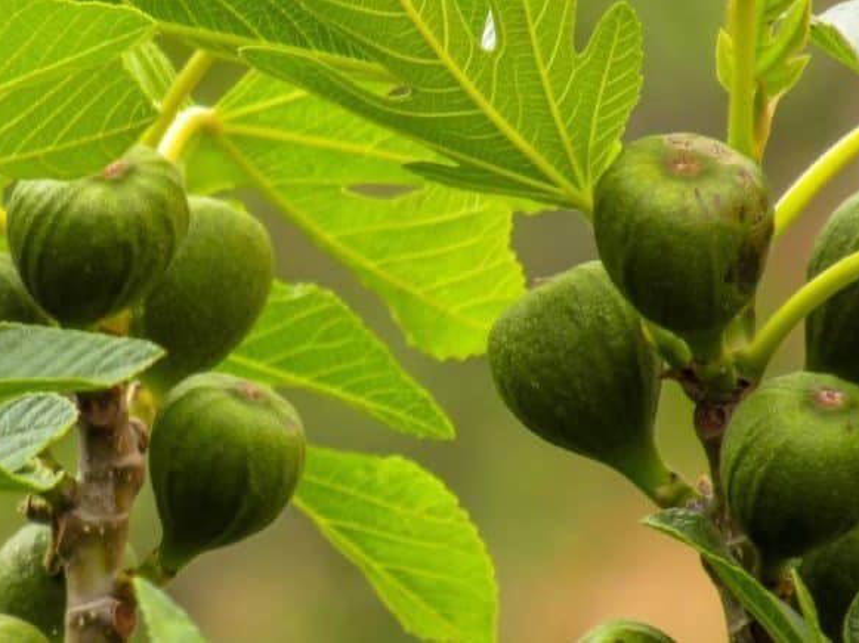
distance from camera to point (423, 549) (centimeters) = 80
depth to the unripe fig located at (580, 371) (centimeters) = 65
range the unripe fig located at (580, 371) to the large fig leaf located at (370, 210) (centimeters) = 17
